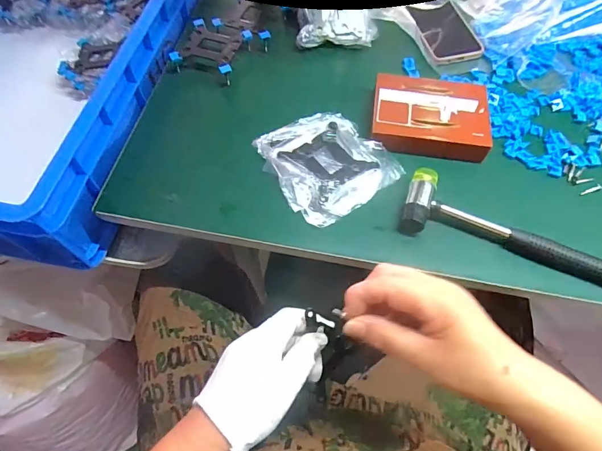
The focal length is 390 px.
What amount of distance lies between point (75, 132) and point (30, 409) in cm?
61.3

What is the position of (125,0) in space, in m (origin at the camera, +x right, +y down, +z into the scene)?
(-0.294, -0.376, 0.655)

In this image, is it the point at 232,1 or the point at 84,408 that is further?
the point at 84,408

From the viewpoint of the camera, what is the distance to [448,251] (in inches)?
16.44

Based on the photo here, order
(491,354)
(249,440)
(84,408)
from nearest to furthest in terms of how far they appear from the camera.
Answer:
(491,354), (249,440), (84,408)

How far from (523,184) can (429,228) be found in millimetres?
142

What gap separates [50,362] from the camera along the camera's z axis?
72.5 cm

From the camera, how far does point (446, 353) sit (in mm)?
272

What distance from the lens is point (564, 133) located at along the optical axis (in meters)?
0.49

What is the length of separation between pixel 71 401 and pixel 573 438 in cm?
87.2

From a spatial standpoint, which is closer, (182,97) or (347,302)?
(347,302)

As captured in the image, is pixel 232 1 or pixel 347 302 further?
pixel 232 1

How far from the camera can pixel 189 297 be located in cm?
53.3

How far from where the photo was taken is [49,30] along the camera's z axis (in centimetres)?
68.4

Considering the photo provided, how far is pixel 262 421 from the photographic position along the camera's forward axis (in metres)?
0.31

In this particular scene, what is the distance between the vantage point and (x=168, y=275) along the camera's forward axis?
21.82 inches

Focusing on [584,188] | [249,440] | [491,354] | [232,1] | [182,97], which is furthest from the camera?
[232,1]

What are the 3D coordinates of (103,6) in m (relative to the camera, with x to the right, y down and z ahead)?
(-0.327, -0.364, 0.650)

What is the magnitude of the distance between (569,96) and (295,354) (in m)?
0.50

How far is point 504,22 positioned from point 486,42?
1.54 inches

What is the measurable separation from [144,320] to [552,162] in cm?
56.3

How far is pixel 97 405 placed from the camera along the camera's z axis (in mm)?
862

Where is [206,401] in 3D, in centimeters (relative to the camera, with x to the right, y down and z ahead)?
(-7.8, 14.6, 32.4)
